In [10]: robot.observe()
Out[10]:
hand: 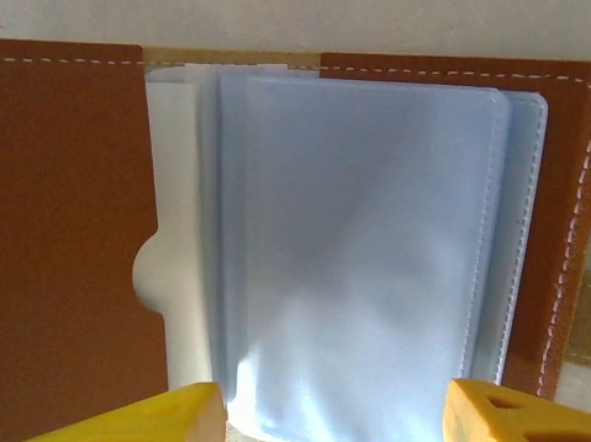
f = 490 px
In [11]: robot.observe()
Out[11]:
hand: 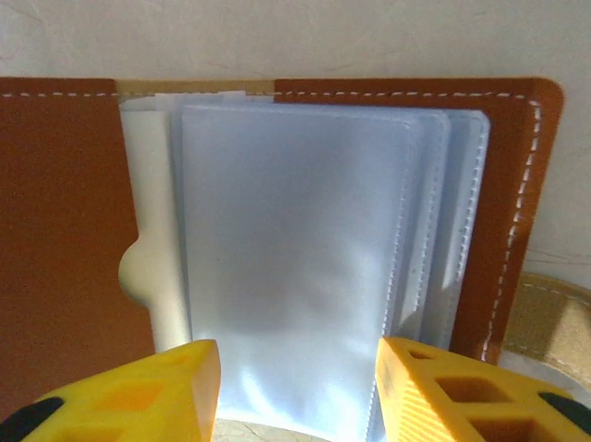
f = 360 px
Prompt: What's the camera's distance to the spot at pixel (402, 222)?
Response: Approx. 8.6 centimeters

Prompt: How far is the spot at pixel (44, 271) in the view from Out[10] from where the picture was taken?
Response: Approx. 11.9 centimeters

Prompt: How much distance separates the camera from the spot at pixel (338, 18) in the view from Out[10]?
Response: Approx. 10.5 centimeters

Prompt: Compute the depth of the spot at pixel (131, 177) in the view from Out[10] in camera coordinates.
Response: Approx. 11.8 centimeters

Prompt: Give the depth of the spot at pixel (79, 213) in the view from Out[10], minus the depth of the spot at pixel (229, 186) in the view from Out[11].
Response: 2.1 centimeters

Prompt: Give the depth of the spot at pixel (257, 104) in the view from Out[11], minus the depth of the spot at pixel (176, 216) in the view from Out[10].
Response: -3.1 centimeters

